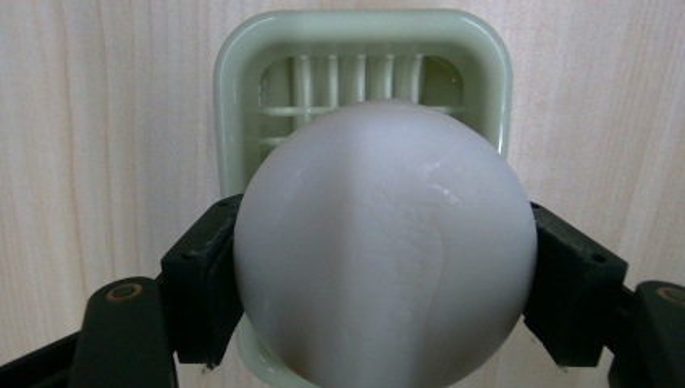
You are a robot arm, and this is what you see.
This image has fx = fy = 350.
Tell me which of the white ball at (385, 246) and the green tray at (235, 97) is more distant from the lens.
My answer is the green tray.
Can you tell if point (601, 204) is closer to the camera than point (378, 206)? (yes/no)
No
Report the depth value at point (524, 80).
Its depth is about 12.6 centimeters.
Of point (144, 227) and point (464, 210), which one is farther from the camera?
Point (144, 227) is more distant.
